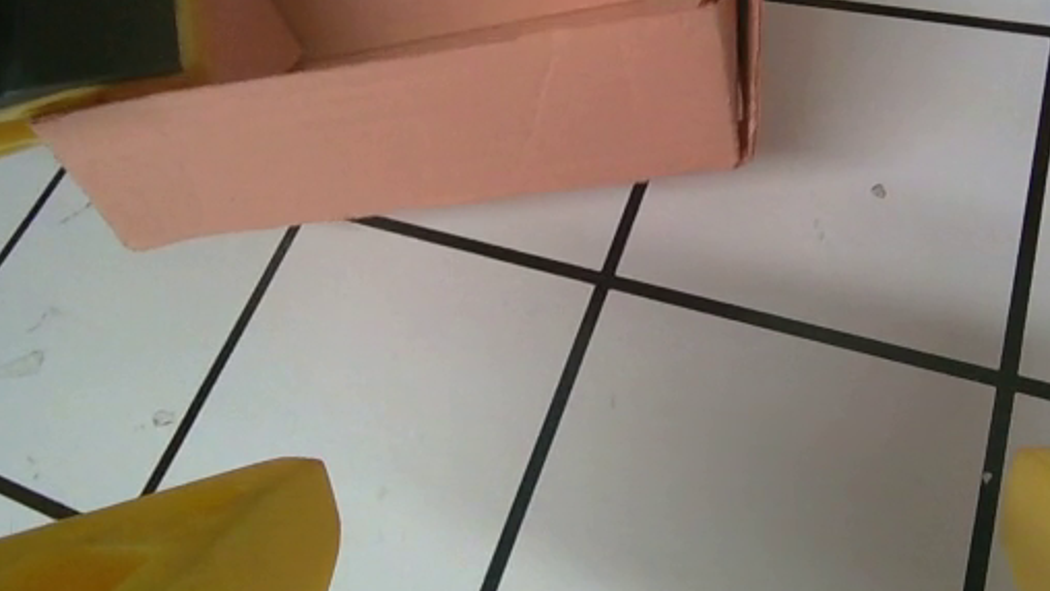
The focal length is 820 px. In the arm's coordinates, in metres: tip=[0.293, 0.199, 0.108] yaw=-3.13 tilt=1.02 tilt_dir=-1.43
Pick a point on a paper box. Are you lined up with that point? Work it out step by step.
Paper box: pixel (495, 1)
Where the gripper would land if lowered vertically: (755, 588)
Error right in the picture ≈ -0.069 m
Error up in the picture ≈ 0.171 m
Picture right, in the arm's axes = (cos(yaw), sin(yaw)) = (cos(-3.13), sin(-3.13)) = (-1.000, -0.012)
Picture up, in the arm's axes = (-sin(yaw), cos(yaw)) = (0.012, -1.000)
Move = error right · picture right + error up · picture up = -0.069 · (-1.000, -0.012) + 0.171 · (0.012, -1.000) = (0.071, -0.170) m
New position = tip + move = (0.293, 0.199) + (0.071, -0.170) = (0.364, 0.029) m
Distance to move = √(0.071² + (-0.170)²) = 0.184 m
Lined up (within 0.02 m)? 0.184 ≥ 0.02, so no
